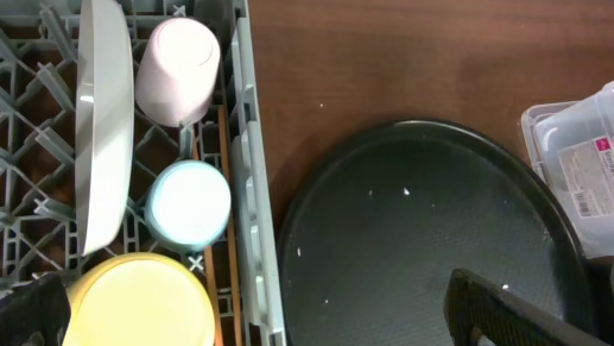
Which border of the image, right or left, is nearer to the pink cup at <179, 67>? Left
To put the pink cup at <179, 67> dead centre, is aiming the camera a bit more to the right the correct fix? No
